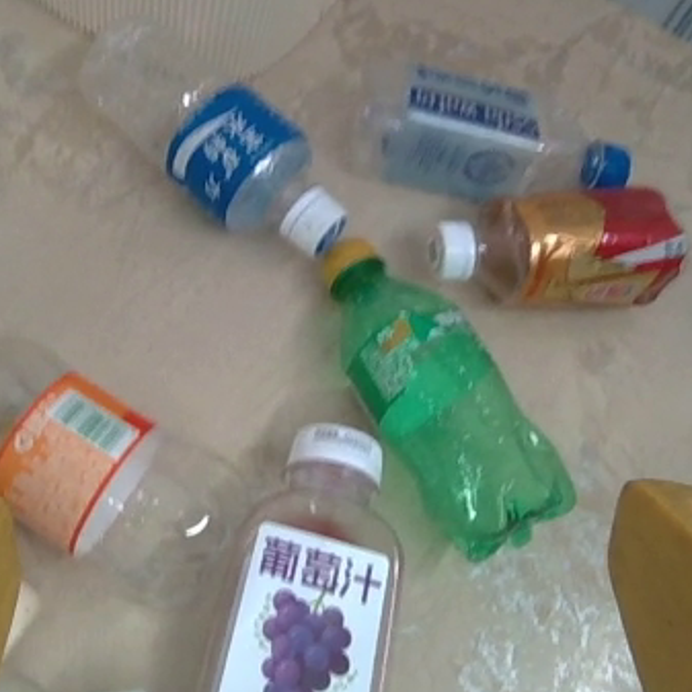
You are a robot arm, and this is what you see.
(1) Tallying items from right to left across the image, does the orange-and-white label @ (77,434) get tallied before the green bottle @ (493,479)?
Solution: no
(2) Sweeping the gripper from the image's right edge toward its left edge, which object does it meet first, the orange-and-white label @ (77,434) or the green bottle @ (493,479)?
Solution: the green bottle
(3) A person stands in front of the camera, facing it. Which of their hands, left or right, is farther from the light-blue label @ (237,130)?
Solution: left
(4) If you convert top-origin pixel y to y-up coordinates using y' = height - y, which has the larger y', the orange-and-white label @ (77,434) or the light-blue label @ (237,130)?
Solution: the light-blue label
